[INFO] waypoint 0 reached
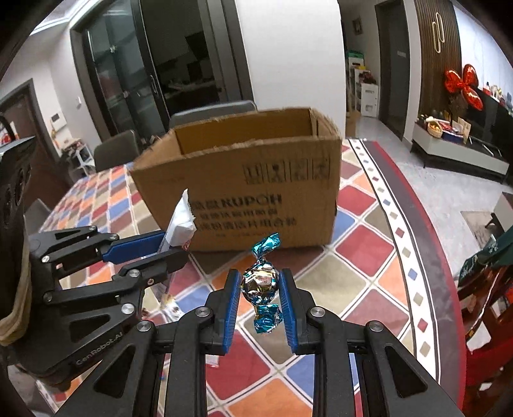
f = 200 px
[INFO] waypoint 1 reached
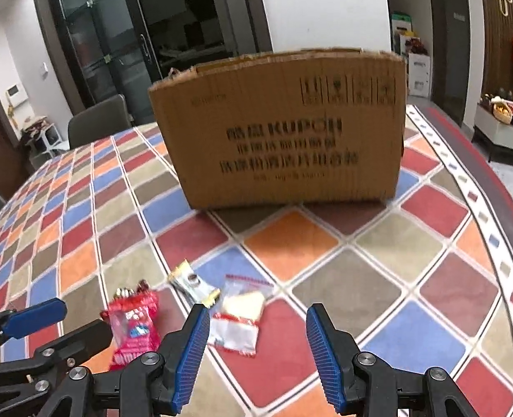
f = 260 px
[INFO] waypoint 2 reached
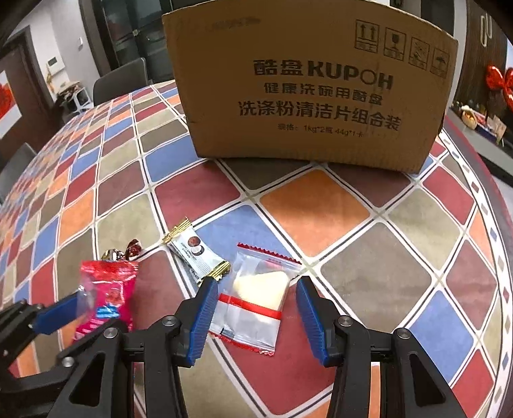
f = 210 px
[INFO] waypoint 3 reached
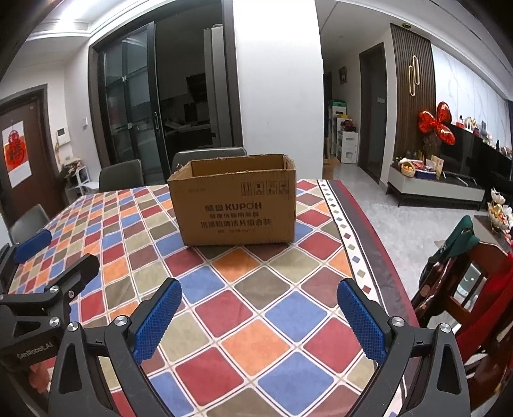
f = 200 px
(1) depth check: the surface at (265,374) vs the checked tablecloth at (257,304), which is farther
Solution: the checked tablecloth at (257,304)
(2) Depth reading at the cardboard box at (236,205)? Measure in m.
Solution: about 0.348 m
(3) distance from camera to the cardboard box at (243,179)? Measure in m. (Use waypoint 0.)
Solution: about 0.188 m
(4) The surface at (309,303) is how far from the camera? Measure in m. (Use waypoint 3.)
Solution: about 0.274 m
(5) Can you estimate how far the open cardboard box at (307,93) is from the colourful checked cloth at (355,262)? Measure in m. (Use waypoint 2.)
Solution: about 0.126 m
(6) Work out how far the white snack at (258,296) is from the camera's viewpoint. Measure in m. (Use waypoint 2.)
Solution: about 0.114 m
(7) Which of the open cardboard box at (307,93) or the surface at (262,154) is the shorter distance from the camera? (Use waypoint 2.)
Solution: the open cardboard box at (307,93)
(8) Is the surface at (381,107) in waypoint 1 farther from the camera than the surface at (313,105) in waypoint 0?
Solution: no
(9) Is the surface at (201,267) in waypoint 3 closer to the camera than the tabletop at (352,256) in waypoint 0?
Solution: no
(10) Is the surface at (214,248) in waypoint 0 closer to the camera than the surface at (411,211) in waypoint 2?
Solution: no
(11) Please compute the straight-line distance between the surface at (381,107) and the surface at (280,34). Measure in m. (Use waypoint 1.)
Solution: about 1.163 m
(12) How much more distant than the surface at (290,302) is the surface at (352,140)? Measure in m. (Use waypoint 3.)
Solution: about 2.754 m
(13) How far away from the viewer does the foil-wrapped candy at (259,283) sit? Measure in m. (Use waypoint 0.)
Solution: about 0.109 m
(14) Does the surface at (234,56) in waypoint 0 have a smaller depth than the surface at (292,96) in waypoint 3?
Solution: yes
